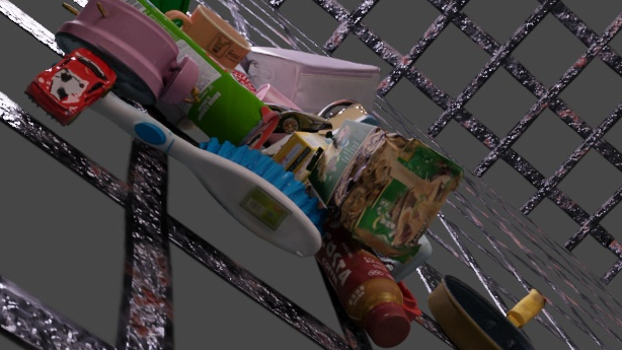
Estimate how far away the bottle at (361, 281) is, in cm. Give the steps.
Edge pixels: (325, 234), (406, 339)
Actual size: about 13.3 cm
Apparent size = sqrt((406 - 325)^2 + (339 - 234)^2) = 133 px
Focal length: about 930 px
Distance from the camera = focal length * actual size / apparent size = 930 * 13.3 / 133 = 93.0 cm
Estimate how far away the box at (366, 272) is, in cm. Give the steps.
Edge pixels: (323, 237), (420, 315)
Actual size: about 14.3 cm
Apparent size = sqrt((420 - 323)^2 + (315 - 237)^2) = 124 px
Distance from the camera = focal length * actual size / apparent size = 930 * 14.3 / 124 = 107.2 cm
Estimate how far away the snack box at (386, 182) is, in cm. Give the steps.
Edge pixels: (326, 149), (433, 220)
Actual size: about 13.5 cm
Apparent size = sqrt((433 - 326)^2 + (220 - 149)^2) = 128 px
Distance from the camera = focal length * actual size / apparent size = 930 * 13.5 / 128 = 98.1 cm
